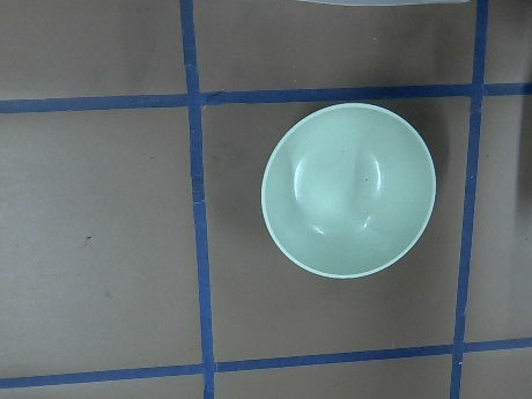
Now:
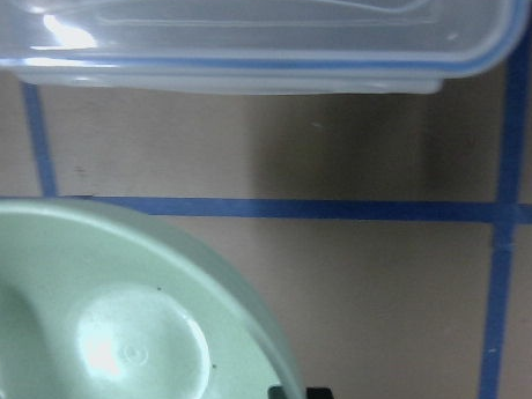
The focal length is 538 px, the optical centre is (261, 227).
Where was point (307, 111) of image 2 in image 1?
[368, 30]
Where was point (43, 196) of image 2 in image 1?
[187, 92]
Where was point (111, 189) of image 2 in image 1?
[238, 85]
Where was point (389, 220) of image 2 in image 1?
[414, 97]
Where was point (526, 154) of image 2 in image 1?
[487, 54]
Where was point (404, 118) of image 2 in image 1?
[422, 34]
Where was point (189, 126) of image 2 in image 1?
[294, 40]
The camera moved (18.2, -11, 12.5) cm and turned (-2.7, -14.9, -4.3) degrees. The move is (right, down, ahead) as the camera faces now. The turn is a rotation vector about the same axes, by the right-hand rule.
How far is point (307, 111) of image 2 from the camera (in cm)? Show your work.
Same point in image 1: (368, 30)
Lens distortion: small
Corrected for the turn = (368, 30) rotated by (2.7, 14.9, 4.3) degrees = (547, -5)
Shift in x = 547 - 307 = 240 px
Pixels from centre = 547 - 261 = 286 px
Depth = (focal length · move right - pixels from centre · move ahead) / shift = (538 · 18.2 - 286 · 12.5) / 240 = (9791.6 - 3575) / 240 = 6216.6 / 240 = 25.9 cm
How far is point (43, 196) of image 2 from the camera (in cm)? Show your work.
Same point in image 1: (187, 92)
Lens distortion: small
Corrected for the turn = (187, 92) rotated by (2.7, 14.9, 4.3) degrees = (339, 65)
Shift in x = 339 - 43 = 296 px
Pixels from centre = 339 - 261 = 78 px
Depth = (focal length · move right - pixels from centre · move ahead) / shift = (538 · 18.2 - 78 · 12.5) / 296 = (9791.6 - 975) / 296 = 8816.6 / 296 = 29.8 cm
